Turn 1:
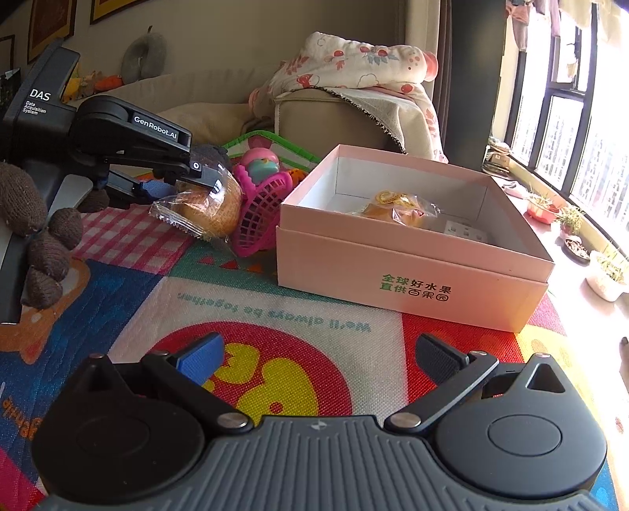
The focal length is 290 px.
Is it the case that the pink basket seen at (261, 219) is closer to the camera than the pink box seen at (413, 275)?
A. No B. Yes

A

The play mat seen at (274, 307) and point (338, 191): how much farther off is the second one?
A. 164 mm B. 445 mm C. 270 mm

A

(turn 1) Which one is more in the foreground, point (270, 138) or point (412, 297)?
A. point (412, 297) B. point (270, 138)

A

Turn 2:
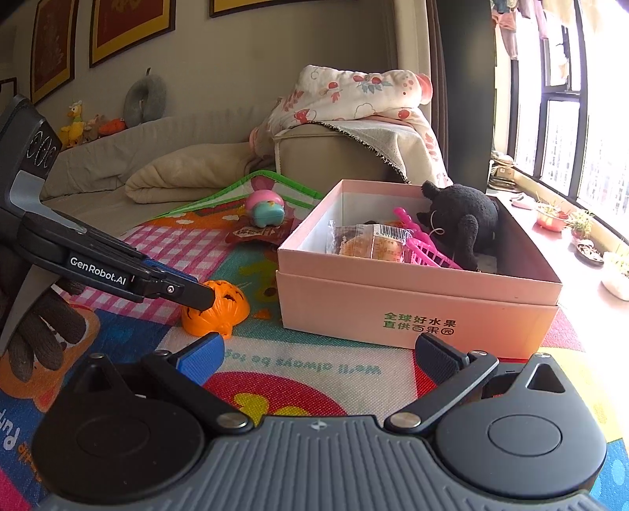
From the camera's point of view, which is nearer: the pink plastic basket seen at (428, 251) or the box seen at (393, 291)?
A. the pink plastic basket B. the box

B

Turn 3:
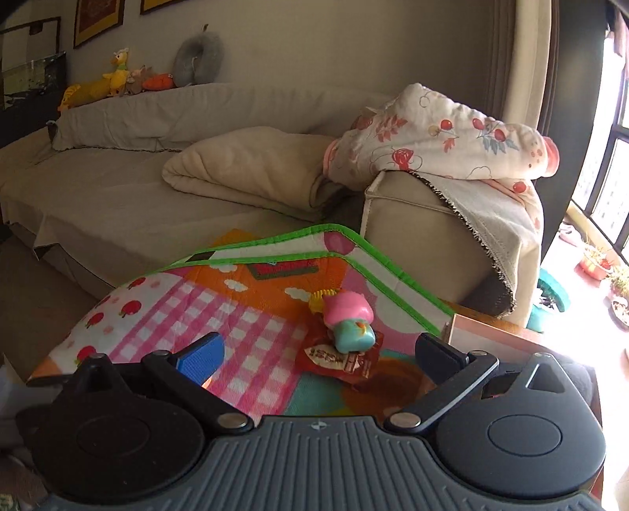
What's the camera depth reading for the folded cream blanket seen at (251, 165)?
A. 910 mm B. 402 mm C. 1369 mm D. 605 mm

D

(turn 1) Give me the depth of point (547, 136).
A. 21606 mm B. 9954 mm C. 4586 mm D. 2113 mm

D

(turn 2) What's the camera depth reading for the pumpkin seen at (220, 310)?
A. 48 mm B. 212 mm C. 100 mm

B

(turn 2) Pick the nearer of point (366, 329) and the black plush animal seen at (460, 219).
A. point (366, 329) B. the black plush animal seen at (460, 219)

A

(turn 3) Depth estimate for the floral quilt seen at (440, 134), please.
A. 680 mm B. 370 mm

B

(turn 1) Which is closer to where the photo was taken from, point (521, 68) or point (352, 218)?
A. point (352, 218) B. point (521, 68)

A

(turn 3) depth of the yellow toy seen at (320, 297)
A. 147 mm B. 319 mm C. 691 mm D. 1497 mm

B

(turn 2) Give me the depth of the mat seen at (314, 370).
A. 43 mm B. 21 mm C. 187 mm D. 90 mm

C

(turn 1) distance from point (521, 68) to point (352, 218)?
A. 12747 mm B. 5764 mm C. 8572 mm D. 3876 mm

D

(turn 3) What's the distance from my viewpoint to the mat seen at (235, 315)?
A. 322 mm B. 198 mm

A

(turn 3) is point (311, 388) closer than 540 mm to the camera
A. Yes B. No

A

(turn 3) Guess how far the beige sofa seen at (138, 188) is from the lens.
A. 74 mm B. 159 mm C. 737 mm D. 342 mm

C

